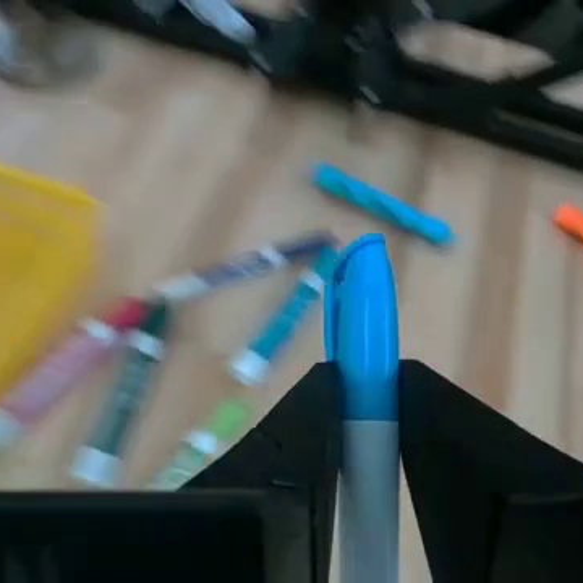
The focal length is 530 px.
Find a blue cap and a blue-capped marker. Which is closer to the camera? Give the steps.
Blue cap: pixel (361, 337), depth: about 10.1 cm
Blue-capped marker: pixel (332, 180), depth: about 43.0 cm
Compare the depths: 10.1 < 43.0
Closer to the camera: blue cap
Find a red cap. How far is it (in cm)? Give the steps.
Location: (123, 314)
Endpoints: (112, 328), (140, 299)
Apparent span = sqrt((140 - 112)^2 + (328 - 299)^2) = 40 px
True span: about 2.6 cm
Distance from the camera = focal length * true span / apparent span = 530 * 2.6 / 40 = 34.5 cm
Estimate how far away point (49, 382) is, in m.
0.313
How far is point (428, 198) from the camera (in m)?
0.452
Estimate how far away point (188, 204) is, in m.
0.413
